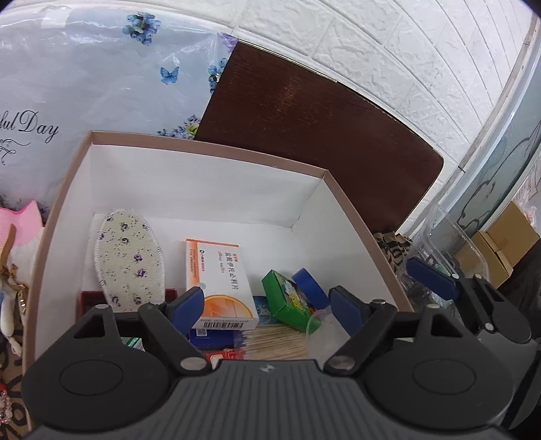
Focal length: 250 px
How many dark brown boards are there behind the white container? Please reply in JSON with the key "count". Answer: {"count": 1}
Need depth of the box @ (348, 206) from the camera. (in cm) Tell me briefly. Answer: I'd say 29.3 cm.
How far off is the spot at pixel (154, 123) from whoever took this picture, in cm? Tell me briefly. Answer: The camera is 21.7 cm from the spot at pixel (154, 123).
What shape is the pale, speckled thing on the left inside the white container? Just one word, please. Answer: Oval
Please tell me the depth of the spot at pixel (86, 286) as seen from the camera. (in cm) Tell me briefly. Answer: Approximately 19.7 cm.
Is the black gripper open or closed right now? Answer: It's open
